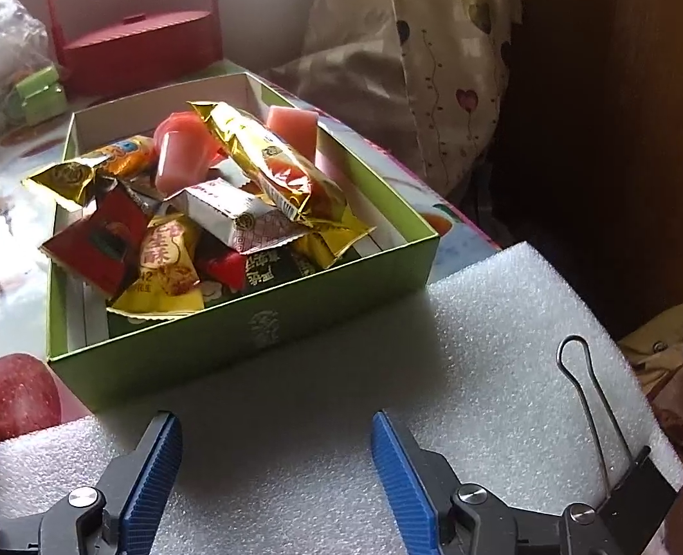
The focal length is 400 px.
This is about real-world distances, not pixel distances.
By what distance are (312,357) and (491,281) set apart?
9.0 cm

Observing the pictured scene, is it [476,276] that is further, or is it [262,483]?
[476,276]

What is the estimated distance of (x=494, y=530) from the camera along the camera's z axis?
6.3 centimetres

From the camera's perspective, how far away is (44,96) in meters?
0.310

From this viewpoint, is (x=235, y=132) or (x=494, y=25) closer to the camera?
(x=235, y=132)

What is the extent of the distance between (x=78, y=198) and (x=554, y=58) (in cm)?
82.6

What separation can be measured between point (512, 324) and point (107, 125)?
30.9 cm

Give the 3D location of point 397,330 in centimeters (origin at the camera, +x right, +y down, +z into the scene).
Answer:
(2.2, 2.1, 15.4)

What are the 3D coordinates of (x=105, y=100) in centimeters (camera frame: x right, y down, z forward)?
(-26.5, -21.9, 37.2)

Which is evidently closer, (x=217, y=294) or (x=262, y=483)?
(x=262, y=483)

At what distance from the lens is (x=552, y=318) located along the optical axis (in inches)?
6.36

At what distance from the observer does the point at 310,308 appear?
139mm

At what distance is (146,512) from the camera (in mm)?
69

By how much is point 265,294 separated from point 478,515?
88mm

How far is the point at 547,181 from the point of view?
0.787 m

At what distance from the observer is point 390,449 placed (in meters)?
0.097

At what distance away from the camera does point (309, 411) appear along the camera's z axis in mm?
128

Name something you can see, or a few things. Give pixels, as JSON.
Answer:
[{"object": "wire-handled binder clip", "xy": [642, 482]}]
